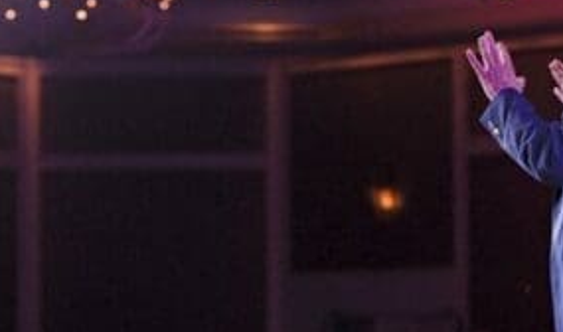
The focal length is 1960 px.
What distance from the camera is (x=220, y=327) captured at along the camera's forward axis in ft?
64.0

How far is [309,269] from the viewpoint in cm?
1944

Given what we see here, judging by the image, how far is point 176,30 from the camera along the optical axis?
18933 millimetres

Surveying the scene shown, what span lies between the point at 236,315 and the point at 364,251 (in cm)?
148

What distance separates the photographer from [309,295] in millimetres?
19402

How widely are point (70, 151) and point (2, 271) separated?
4.48 ft

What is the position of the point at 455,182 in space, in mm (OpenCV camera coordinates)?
(1659, 159, 18711)

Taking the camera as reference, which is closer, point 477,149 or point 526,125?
point 526,125

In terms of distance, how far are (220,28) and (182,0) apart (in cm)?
92

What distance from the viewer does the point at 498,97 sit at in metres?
3.03

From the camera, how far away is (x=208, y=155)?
19.7 meters

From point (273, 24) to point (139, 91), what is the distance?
5.44 ft

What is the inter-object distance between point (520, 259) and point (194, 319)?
3.42m

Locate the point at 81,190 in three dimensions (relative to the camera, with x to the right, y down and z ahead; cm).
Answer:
(-198, 25, 1967)

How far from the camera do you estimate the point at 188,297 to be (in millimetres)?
19570

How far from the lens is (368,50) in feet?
62.1

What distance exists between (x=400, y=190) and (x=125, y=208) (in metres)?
2.79

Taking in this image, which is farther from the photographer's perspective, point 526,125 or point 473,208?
point 473,208

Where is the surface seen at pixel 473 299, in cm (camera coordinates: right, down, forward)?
(181, 126, 1853)

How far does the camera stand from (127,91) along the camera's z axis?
1973 cm
